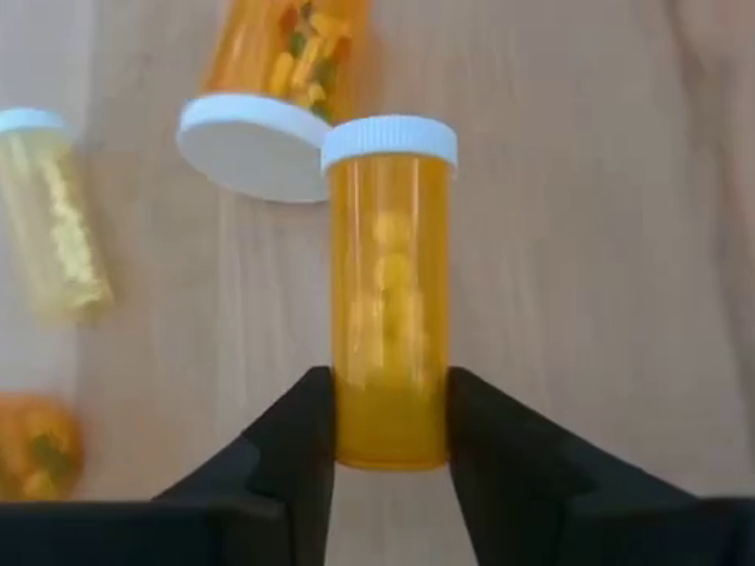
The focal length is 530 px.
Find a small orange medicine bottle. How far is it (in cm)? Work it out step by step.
Position in the image: (389, 155)
Edges: (389, 115), (389, 469)
Apparent span = 469 - 115 = 354 px
Actual span ~ 6.1 cm
Distance from the camera = focal length * actual span / apparent span = 530 * 6.1 / 354 = 9.1 cm
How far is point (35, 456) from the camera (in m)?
0.149
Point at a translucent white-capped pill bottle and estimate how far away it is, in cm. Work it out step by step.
Position in the image: (22, 139)
Edges: (11, 109), (87, 318)
Apparent span = sqrt((87 - 11)**2 + (318 - 109)**2) = 222 px
Actual span ~ 6.6 cm
Distance from the camera = focal length * actual span / apparent span = 530 * 6.6 / 222 = 15.8 cm
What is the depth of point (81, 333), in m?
0.166
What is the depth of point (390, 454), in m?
0.092
